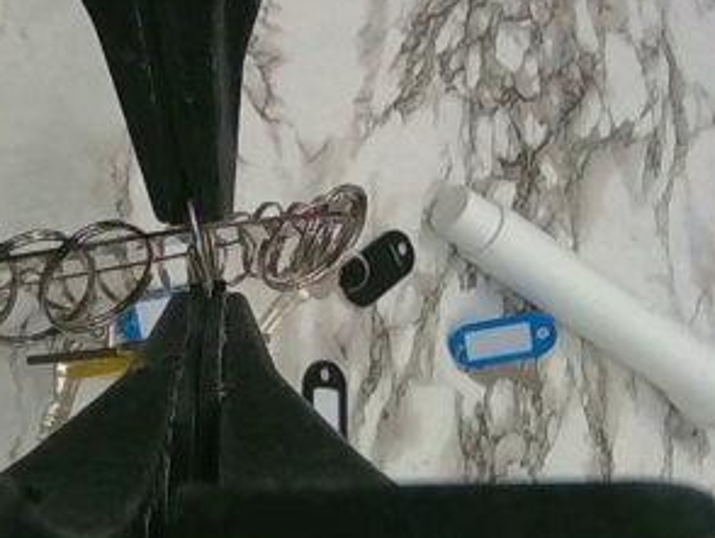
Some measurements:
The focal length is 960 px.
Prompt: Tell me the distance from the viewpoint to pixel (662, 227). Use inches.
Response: 22.9 in.

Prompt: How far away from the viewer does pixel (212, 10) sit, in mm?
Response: 128 mm.

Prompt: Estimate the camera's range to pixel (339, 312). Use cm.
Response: 42.1 cm.

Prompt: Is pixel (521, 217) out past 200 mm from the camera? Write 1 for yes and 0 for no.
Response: 1

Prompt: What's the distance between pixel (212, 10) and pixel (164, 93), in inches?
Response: 0.6 in.

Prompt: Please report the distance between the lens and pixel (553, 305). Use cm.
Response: 47.8 cm.

